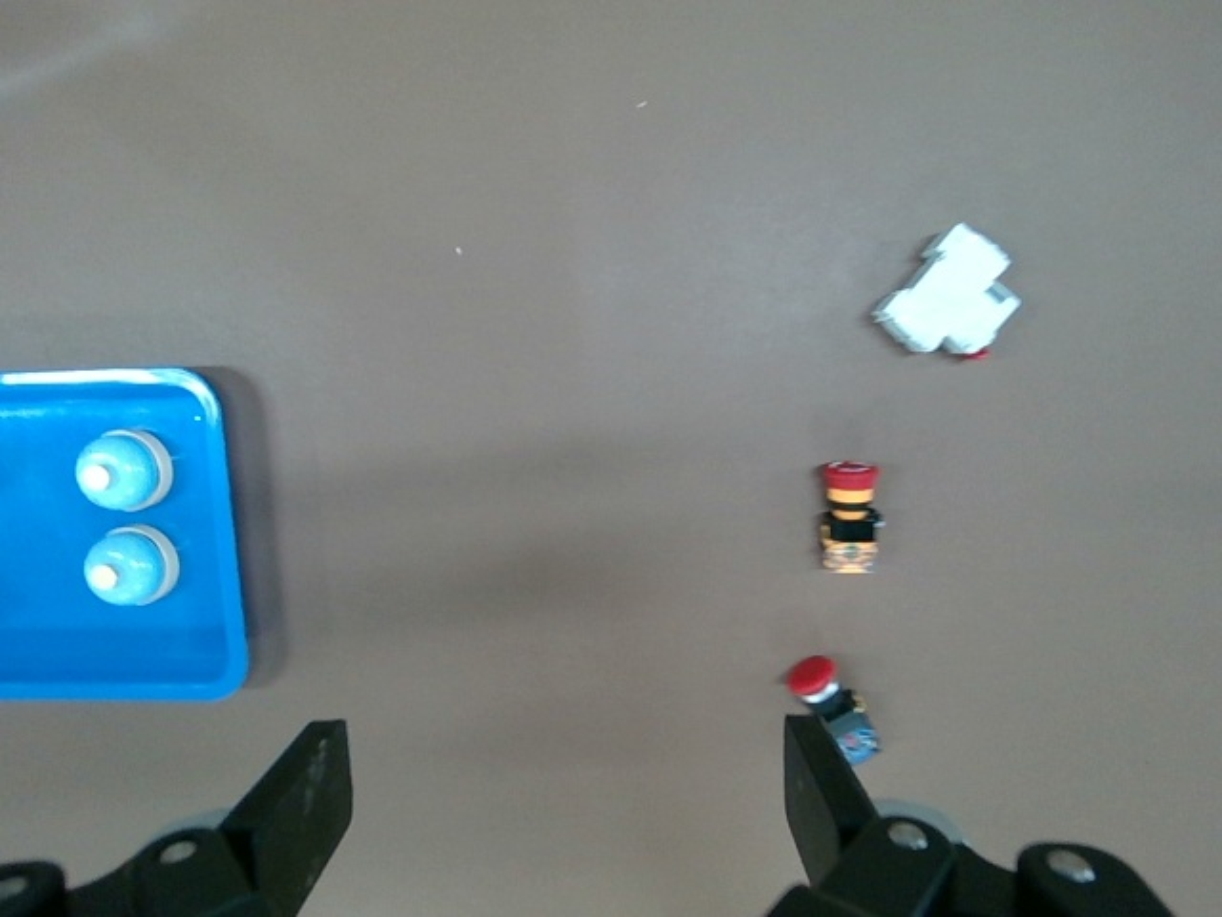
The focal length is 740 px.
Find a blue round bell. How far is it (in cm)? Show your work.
Position in the image: (125, 469)
Edges: (125, 430), (125, 511)
Size in the image = 511 - 430 = 81 px
Actual size ≈ 6.2 cm
Distance = focal length · actual size / size in the image = 740 · 6.2 / 81 = 56.6 cm
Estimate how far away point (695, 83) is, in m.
0.514
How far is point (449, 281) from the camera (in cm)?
54.9
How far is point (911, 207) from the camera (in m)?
0.514
